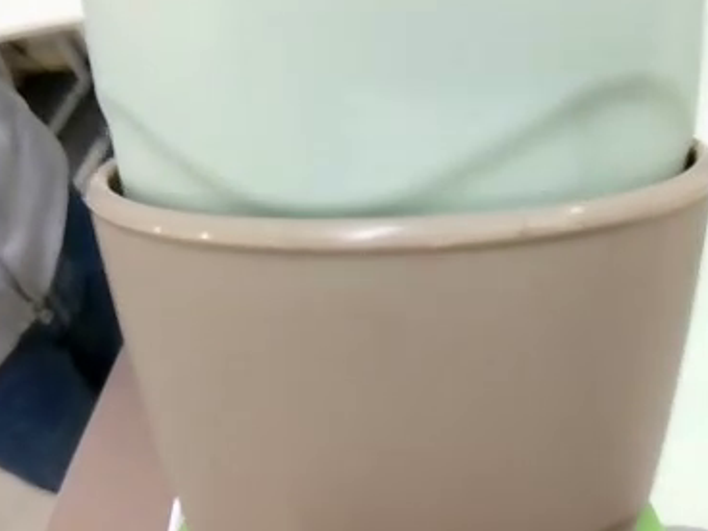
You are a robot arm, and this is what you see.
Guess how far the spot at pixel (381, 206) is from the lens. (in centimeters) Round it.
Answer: Roughly 6 cm
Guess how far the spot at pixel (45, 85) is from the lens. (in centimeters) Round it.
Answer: Roughly 258 cm
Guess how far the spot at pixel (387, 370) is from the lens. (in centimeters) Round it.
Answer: Roughly 6 cm
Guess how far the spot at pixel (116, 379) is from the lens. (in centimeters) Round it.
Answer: Roughly 55 cm
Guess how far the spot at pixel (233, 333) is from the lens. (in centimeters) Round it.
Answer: Roughly 6 cm
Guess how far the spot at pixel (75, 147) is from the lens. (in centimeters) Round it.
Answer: Roughly 232 cm
